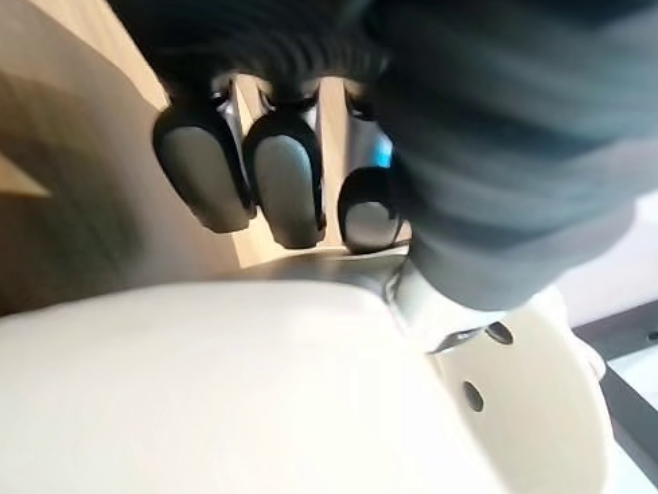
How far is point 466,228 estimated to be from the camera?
52 millimetres

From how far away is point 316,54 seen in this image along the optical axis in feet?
0.179

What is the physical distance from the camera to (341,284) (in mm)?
82

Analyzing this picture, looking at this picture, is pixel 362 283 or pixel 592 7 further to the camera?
pixel 362 283

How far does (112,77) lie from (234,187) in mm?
31

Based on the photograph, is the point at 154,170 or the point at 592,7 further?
the point at 154,170

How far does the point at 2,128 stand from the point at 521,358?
104mm

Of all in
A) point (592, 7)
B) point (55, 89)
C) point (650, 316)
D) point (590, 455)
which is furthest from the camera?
point (650, 316)

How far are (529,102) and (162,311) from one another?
0.159 ft

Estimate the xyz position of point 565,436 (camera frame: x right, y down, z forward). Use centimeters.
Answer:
(5.3, 4.2, 8.6)

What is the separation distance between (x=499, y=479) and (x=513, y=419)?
0.044 feet

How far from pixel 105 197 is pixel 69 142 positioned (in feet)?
0.036

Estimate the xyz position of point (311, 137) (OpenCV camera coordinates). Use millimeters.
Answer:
(-3, -21, 79)

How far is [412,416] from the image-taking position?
0.061 metres

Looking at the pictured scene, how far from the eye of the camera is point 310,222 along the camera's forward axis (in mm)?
94

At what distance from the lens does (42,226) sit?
57 mm

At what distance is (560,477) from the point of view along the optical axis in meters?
0.083

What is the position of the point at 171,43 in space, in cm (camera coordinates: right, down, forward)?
(-2.0, -2.6, 5.4)

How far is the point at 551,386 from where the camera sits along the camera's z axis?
0.092m

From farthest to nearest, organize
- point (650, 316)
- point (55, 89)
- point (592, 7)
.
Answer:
1. point (650, 316)
2. point (55, 89)
3. point (592, 7)

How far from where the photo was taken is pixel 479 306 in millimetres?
63

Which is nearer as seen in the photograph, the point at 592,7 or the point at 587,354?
the point at 592,7
